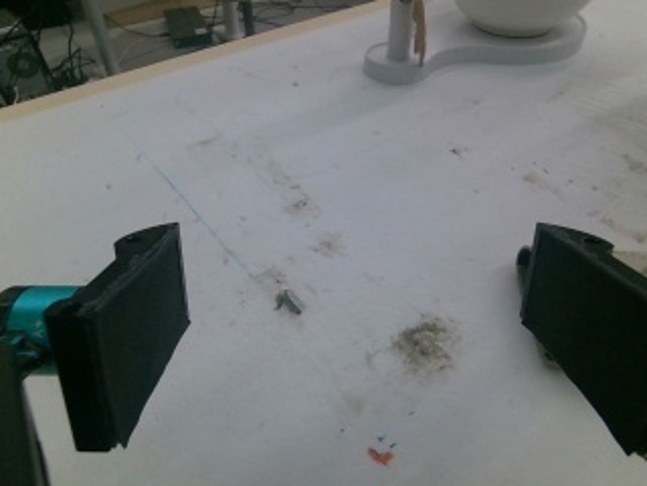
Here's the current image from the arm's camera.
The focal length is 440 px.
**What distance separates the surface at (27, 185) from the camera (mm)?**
275

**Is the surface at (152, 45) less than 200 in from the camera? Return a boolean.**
True

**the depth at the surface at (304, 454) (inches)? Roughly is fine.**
6

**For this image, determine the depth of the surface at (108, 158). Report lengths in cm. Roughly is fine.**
30

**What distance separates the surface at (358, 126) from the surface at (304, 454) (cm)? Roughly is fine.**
23

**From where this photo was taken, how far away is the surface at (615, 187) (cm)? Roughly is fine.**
27

